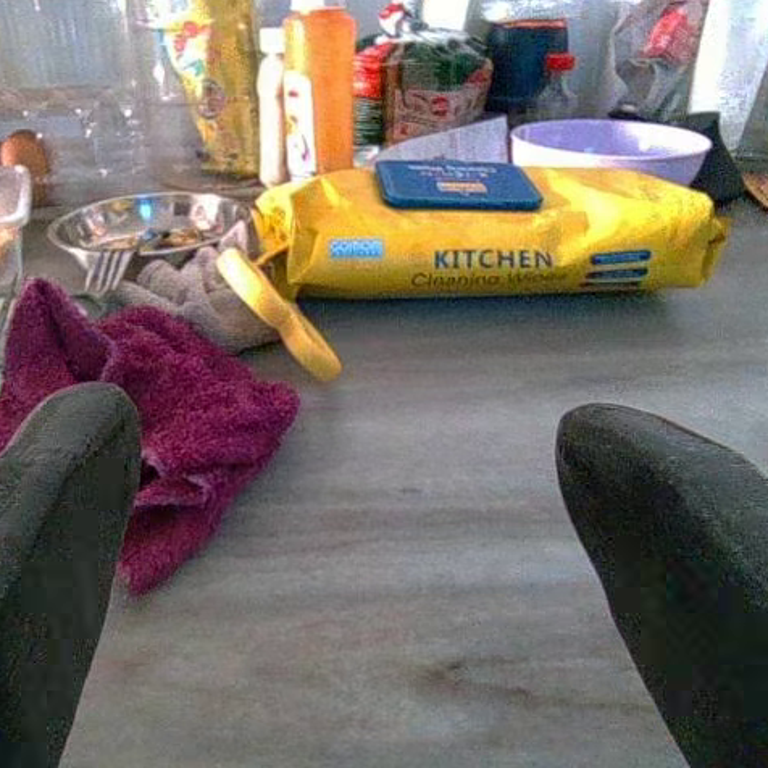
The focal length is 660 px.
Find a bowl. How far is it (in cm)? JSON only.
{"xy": [668, 158], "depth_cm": 42.9}
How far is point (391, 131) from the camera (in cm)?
52.4
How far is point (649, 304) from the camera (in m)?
0.38
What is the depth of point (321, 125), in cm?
46.5
